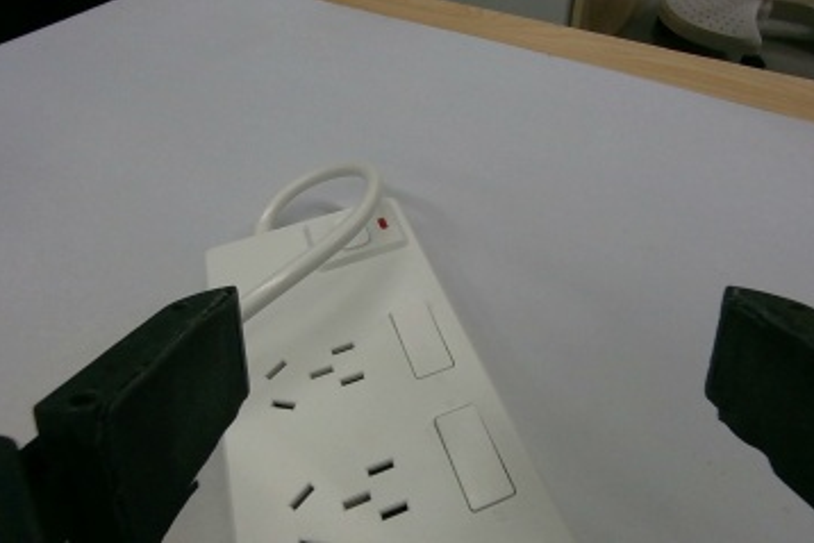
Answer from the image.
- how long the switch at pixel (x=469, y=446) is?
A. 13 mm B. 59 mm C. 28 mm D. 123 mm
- C.
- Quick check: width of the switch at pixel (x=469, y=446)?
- 13 mm
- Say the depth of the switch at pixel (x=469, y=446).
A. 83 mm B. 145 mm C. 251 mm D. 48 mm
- B.
